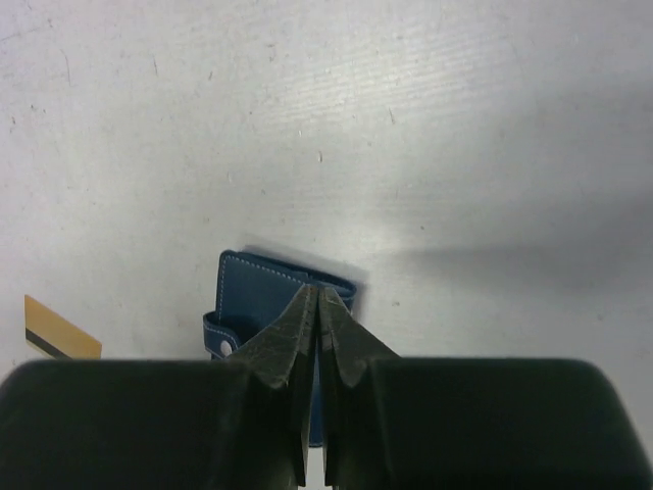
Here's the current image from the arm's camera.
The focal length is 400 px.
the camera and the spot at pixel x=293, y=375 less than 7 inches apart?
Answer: Yes.
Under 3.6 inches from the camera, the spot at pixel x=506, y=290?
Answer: No.
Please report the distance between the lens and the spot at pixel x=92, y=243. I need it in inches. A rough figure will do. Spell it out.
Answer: Eleven inches.
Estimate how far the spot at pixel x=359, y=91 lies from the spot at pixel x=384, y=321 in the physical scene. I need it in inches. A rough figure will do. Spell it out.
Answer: Four inches.
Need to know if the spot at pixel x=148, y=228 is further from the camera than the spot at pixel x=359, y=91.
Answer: Yes.
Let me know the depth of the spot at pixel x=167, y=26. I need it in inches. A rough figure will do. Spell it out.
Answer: Eight inches.
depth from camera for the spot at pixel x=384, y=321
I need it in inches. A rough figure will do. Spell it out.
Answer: Eight inches.
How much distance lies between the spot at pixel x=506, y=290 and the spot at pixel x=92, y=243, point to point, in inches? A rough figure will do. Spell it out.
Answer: Ten inches.
